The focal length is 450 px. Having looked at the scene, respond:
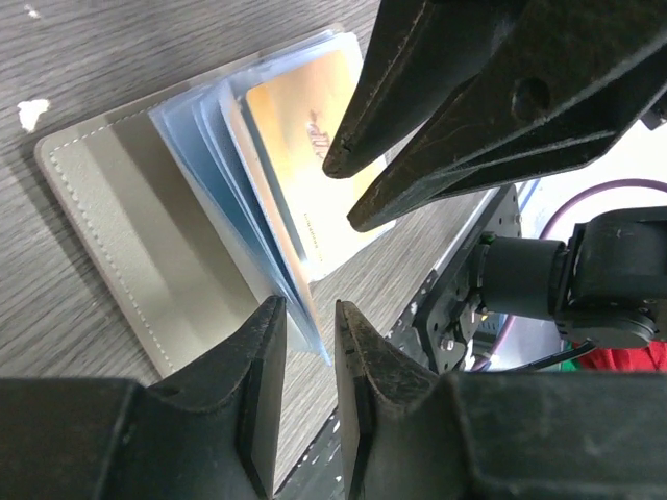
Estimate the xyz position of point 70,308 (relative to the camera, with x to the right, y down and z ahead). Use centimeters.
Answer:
(-8.1, 1.8, 13.5)

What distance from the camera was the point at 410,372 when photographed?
0.08m

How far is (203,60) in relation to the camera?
16.5 cm

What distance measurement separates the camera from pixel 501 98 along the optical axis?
0.314 feet

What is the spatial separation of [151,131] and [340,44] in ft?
0.28

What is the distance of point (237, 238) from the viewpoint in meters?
0.14

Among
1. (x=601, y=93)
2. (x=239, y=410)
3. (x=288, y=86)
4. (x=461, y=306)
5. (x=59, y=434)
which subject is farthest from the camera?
(x=461, y=306)

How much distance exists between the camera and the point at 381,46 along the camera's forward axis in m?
0.12

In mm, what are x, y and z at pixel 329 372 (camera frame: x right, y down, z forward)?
(-2, 66, 242)

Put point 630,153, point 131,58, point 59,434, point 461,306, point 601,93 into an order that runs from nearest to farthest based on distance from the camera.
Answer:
point 59,434 → point 601,93 → point 131,58 → point 461,306 → point 630,153

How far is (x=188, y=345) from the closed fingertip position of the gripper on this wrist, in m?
0.06

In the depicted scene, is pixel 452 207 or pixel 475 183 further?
pixel 452 207

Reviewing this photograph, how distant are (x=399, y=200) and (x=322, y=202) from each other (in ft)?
0.22

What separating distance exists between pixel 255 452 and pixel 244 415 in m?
0.01

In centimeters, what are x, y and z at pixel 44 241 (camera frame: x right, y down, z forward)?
(-8.5, -0.3, 12.8)

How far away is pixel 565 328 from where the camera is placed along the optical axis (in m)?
0.31

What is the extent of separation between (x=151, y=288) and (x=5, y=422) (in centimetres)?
13.2

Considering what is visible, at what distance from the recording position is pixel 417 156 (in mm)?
122

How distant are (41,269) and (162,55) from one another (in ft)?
0.27

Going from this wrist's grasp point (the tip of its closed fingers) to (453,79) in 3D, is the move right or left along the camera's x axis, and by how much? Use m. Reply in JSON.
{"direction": "right", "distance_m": 0.045}

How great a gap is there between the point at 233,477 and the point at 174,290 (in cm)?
11.3

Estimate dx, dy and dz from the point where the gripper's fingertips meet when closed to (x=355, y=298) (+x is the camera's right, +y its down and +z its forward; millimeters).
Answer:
(21, 9, 108)

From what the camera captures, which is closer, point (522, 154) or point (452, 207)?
point (522, 154)

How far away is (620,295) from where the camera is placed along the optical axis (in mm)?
280

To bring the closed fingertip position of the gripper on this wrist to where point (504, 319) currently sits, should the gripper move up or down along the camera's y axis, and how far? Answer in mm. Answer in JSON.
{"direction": "down", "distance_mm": 47}

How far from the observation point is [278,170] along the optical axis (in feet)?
0.58

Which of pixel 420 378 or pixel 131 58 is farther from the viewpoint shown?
pixel 131 58
